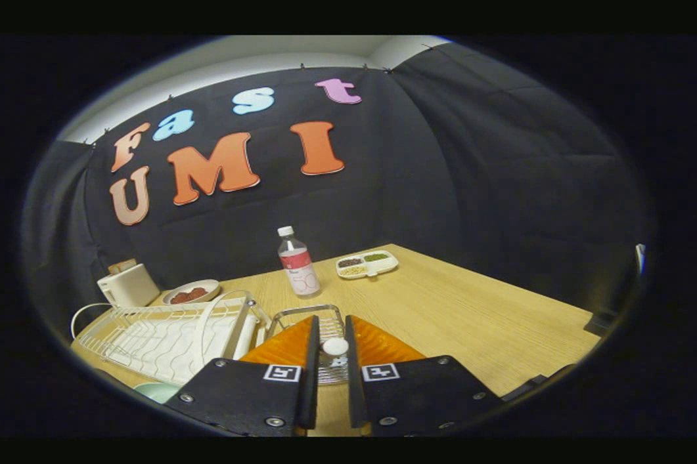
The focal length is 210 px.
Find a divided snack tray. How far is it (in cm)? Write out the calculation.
Position in the image: (364, 268)
Opposite edges: (336, 270), (396, 258)
Span in the image = sqrt((396 - 336)**2 + (270 - 258)**2) = 61 px
Real span ~ 16.4 cm
Distance = focal length * real span / span in the image = 210 * 16.4 / 61 = 56.5 cm
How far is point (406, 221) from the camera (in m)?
0.751
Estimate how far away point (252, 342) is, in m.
0.305
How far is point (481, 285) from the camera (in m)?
0.342
